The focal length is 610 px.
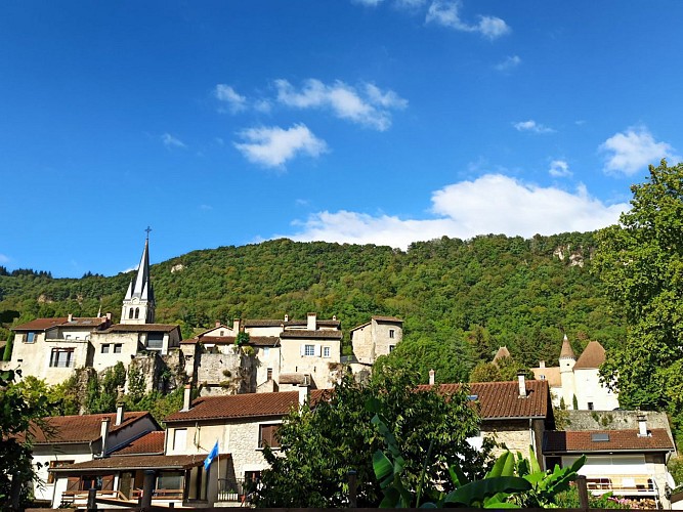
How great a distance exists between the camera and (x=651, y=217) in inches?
1019

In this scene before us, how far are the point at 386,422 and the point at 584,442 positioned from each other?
19908 mm

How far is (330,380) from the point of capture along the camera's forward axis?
63.2m

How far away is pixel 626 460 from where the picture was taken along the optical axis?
29484 millimetres

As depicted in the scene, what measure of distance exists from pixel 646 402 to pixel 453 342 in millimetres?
25522

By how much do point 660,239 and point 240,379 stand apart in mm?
45402

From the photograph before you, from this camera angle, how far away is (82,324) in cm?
6600

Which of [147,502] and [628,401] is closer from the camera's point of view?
[147,502]

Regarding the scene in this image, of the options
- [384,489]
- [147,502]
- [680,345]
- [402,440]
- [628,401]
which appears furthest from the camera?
[628,401]

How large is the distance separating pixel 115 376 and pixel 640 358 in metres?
48.9

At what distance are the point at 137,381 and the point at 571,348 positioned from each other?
5291 centimetres

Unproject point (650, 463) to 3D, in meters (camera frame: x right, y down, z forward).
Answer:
(14.93, 10.01, 29.38)

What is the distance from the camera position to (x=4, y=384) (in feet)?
23.4

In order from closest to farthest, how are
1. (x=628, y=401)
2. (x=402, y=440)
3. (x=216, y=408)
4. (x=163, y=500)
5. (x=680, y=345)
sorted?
(x=402, y=440) → (x=680, y=345) → (x=163, y=500) → (x=216, y=408) → (x=628, y=401)

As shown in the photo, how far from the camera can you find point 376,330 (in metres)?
74.5

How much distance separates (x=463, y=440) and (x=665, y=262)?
1335cm

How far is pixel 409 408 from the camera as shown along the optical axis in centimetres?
1683

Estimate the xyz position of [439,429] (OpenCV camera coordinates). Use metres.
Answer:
(2.62, 4.63, 16.22)

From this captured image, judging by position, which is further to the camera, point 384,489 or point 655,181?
point 655,181

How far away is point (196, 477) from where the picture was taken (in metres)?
30.3

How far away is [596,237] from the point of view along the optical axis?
1096 inches

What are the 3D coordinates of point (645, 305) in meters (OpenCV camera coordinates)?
(12.50, 2.04, 25.02)
